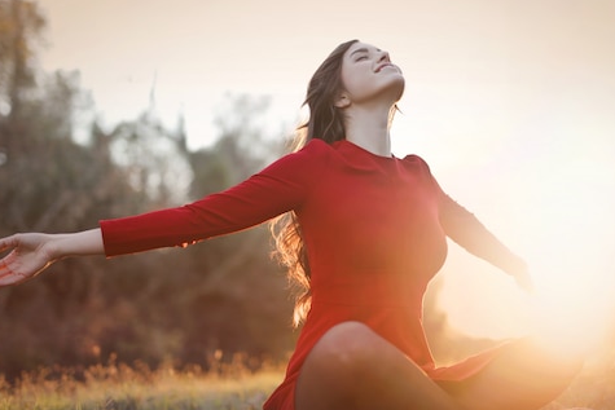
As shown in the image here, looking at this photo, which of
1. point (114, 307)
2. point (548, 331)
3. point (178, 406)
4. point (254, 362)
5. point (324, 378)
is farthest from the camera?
point (114, 307)

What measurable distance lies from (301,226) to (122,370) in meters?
7.15

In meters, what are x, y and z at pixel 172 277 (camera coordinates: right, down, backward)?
(-3.91, 2.11, -22.71)

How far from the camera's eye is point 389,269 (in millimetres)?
3391

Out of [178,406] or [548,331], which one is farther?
[178,406]

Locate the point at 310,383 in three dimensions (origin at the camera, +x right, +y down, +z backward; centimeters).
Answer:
(1, 68, -296)

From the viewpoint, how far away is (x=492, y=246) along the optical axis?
4085mm

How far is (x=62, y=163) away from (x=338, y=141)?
17461 mm

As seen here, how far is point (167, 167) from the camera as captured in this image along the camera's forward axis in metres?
22.6

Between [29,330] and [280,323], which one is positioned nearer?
[29,330]

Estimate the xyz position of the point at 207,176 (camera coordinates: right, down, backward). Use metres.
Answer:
(-3.06, -0.88, -23.96)

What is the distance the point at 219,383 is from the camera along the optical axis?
866 centimetres

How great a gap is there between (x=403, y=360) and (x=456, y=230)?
4.46 ft

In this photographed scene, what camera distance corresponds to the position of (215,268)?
23734mm

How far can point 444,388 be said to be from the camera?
10.4ft

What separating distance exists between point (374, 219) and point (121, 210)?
57.8ft

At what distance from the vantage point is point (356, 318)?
3317mm

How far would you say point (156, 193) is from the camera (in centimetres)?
2185

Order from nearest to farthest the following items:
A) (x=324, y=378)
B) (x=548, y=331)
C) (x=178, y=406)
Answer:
(x=324, y=378), (x=548, y=331), (x=178, y=406)

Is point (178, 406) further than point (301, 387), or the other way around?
point (178, 406)

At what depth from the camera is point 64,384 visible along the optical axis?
794 centimetres

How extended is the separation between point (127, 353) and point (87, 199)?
4.40 metres

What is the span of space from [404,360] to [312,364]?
345 mm
